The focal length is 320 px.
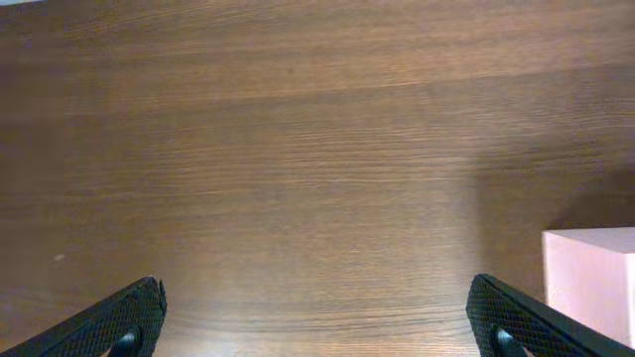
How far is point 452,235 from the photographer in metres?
0.342

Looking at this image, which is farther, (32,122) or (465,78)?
(32,122)

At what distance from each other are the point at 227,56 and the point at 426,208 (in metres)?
0.283

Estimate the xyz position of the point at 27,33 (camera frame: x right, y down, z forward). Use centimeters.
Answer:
(-37.0, -18.6, 40.5)

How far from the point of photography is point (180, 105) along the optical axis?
381mm

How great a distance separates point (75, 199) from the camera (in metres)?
0.398

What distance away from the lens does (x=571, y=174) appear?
0.328 meters

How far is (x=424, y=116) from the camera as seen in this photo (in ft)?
1.136

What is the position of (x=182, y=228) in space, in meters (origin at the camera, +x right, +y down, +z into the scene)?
(-0.162, 0.058, 0.381)

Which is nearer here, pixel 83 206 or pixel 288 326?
pixel 288 326

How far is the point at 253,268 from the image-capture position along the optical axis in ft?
1.214

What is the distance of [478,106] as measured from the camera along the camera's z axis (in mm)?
339

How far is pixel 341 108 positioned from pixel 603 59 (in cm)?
27.0

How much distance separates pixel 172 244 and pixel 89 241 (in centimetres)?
11.0

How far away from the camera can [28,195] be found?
1.333 feet

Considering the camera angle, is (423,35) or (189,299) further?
(189,299)

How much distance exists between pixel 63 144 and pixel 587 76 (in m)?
0.604
